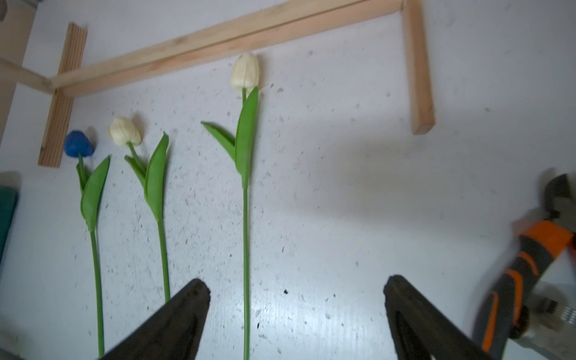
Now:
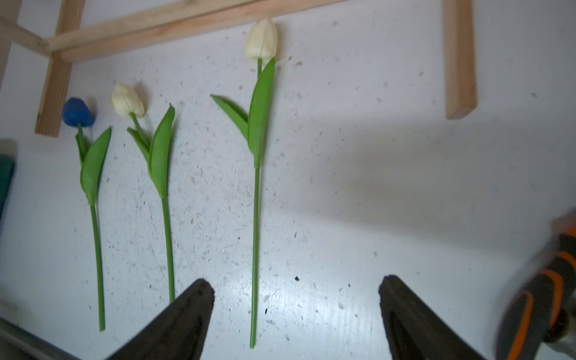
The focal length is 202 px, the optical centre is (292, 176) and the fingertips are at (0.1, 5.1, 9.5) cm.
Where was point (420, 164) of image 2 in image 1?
[392, 176]
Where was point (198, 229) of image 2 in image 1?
[192, 248]
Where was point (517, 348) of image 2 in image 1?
[487, 345]
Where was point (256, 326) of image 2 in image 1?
[249, 341]
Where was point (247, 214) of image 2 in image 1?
[237, 232]
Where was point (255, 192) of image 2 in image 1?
[244, 211]
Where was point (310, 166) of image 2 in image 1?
[294, 184]
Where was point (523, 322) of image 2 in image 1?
[491, 321]
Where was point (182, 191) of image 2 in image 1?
[177, 213]
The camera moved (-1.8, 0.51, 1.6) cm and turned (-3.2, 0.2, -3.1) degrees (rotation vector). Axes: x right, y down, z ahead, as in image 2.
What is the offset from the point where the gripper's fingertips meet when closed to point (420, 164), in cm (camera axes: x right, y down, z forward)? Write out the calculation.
Same point in image 1: (392, 176)
Lens distortion: small
With the camera's turn undone = (392, 176) rotated by (3.2, -0.2, 3.1) degrees = (391, 170)
Disparity in x = 391 - 420 = -29 px
Pixels from centre = 391 - 292 = 99 px
Depth = (focal length * move right - pixels from centre * move ahead) / disparity = (202 * (-1.8) - 99 * 1.6) / (-29) = (-363.6 - 158.4) / (-29) = -522 / (-29) = 18.0 cm
Right of the camera = (x - centre x) * depth / focal length = (420 - 292) * 18.0 / 202 = 11.4 cm
Down from the camera = (y - centre y) * depth / focal length = (164 - 176) * 18.0 / 202 = -1.1 cm
Offset = (right, down, depth) - fingertips = (11.4, -1.1, 18.0) - (0.1, 5.1, 9.5) = (11.3, -6.2, 8.5) cm
If I closed now, would that point be between the fingertips? no
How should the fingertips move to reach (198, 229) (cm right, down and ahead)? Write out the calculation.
Same point in image 1: (192, 248)
Lens distortion: small
With the camera's turn undone = (192, 248) rotated by (3.2, -0.2, 3.1) degrees = (189, 230)
Disparity in x = 189 - 198 = -9 px, too small to triangulate
Estimated depth ~ 24.6 cm
Right of the camera ~ -11.6 cm
Down from the camera ~ 6.0 cm
Offset = (right, down, depth) - fingertips = (-11.6, 6.0, 24.6) - (0.1, 5.1, 9.5) = (-11.7, 0.9, 15.1) cm
If I closed now, would that point be between the fingertips? no
